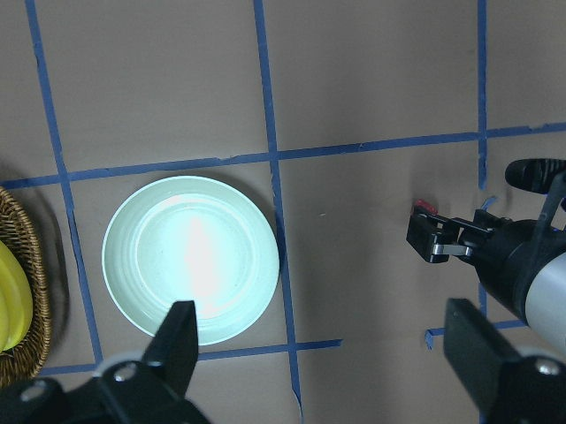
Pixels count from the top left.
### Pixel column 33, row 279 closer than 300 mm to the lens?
nope

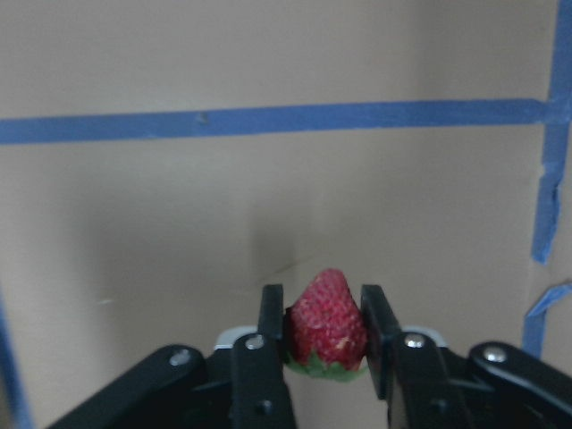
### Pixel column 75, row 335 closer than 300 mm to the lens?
yep

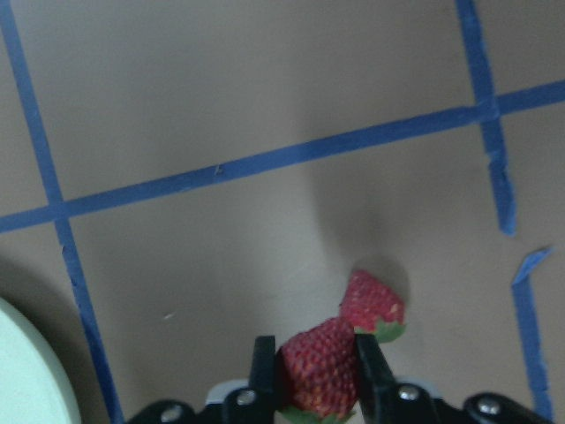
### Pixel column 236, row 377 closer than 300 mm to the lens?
yep

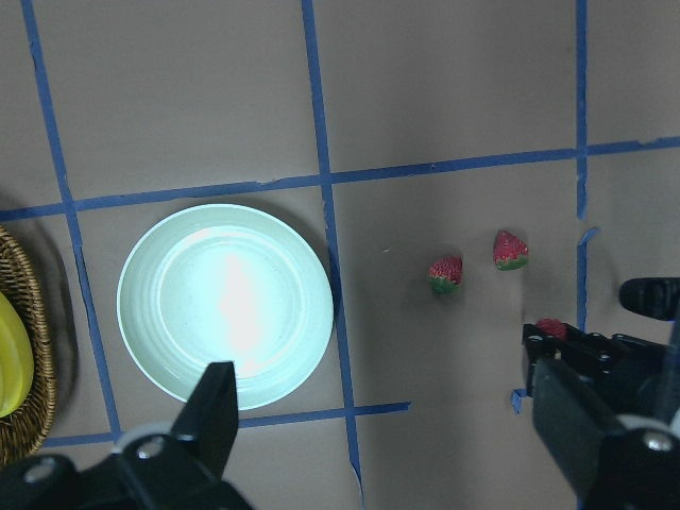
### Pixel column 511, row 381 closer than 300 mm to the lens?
nope

